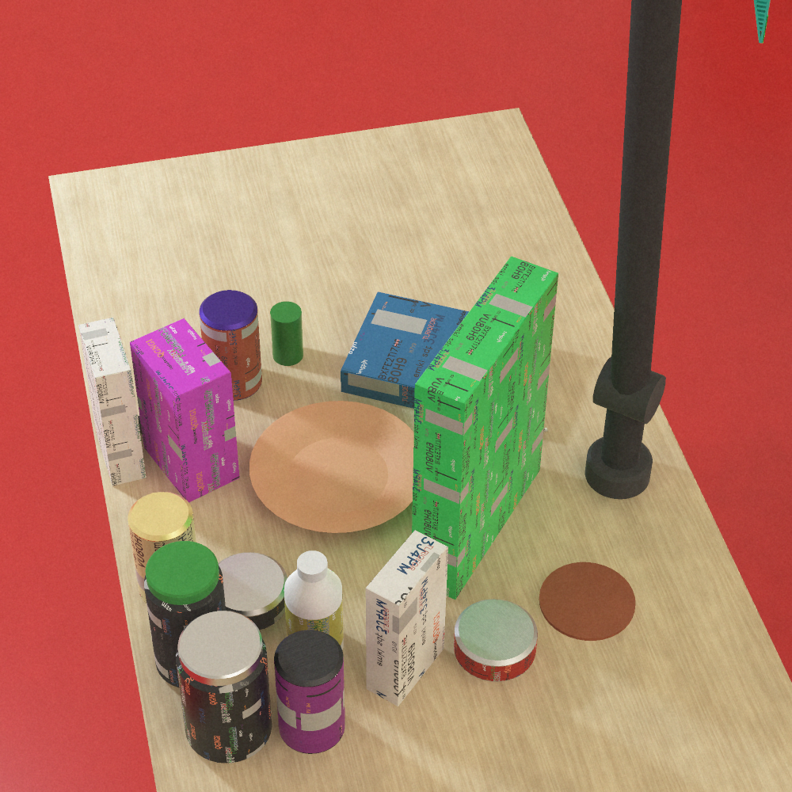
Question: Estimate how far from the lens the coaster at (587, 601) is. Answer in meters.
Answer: The camera is 1.94 metres from the coaster at (587, 601).

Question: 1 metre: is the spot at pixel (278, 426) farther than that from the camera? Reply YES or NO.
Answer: YES.

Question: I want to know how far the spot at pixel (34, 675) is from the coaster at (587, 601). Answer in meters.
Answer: It's about 1.08 metres.

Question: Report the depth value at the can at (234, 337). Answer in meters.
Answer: About 2.07 metres.

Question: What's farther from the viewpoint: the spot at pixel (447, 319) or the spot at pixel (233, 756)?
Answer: The spot at pixel (447, 319) is further away.

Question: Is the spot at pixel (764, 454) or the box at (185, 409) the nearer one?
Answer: The box at (185, 409) sits closer.

